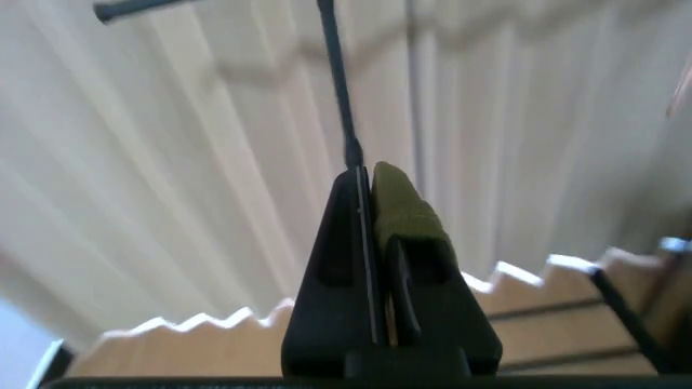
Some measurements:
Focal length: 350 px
Question: What is the distance between the spot at 573,38 and the spot at 78,346, measured point to point, in inches?
Answer: I get 76.6 inches.

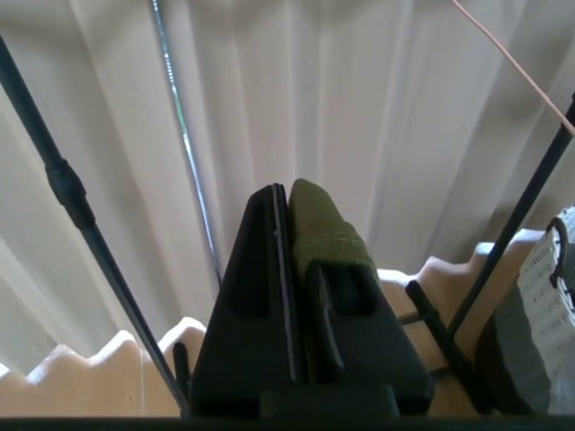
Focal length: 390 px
Question: What is the distance between the spot at 381,19 and the spot at 71,326, measured point to point, in inches?
Answer: I get 40.3 inches.

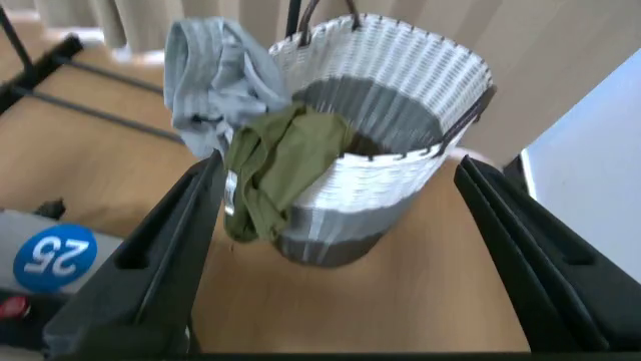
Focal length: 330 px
Question: What is the distance between the spot at 430,252 and the spot at 295,296, measured point to point, in inches?
Answer: I get 15.7 inches.

